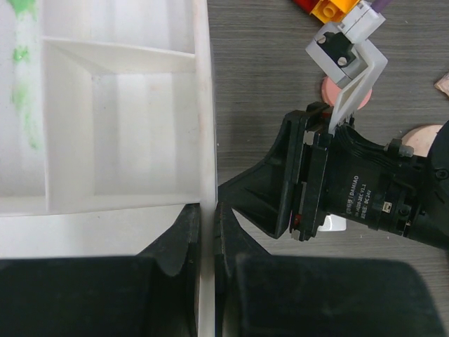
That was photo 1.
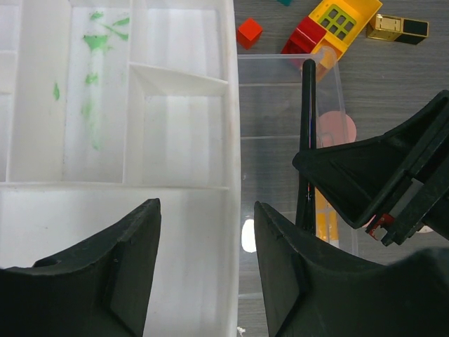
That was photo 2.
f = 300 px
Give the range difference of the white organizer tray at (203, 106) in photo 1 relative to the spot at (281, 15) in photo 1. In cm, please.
-22.5 centimetres, approximately.
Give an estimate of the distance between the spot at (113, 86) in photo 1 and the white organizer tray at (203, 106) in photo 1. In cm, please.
They're about 8.3 centimetres apart.
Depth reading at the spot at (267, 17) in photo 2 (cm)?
About 42.8 centimetres.
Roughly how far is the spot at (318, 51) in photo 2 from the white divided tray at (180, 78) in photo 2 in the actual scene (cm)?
It comes to 25.2 centimetres.
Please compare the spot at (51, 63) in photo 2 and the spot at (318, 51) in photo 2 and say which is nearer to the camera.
That's the spot at (51, 63) in photo 2.
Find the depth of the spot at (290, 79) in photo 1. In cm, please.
36.4 centimetres from the camera.
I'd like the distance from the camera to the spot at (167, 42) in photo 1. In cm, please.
Depth: 19.0 centimetres.
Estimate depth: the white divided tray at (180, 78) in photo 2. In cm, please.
Somewhere near 17.7 centimetres.
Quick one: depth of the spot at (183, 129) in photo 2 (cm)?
19.8 centimetres from the camera.
